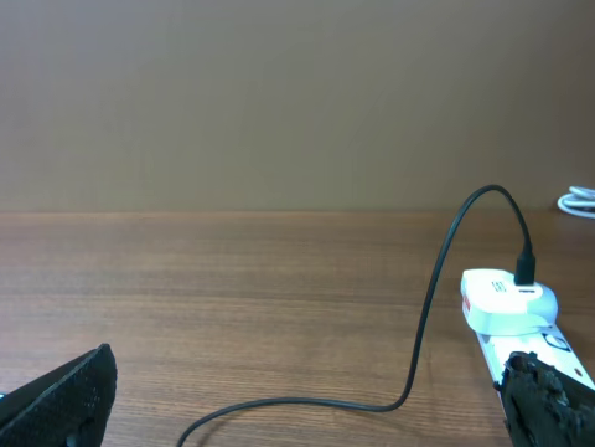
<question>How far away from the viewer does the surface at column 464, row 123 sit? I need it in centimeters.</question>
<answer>56.4 centimeters</answer>
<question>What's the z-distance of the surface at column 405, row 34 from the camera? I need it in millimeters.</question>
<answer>521 millimeters</answer>
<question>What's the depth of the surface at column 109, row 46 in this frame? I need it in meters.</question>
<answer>0.572 meters</answer>
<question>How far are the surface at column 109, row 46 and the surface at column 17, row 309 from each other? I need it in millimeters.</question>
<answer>368 millimeters</answer>
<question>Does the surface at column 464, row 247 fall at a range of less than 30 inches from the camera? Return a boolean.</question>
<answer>true</answer>
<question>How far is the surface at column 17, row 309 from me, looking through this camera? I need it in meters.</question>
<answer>0.448 meters</answer>
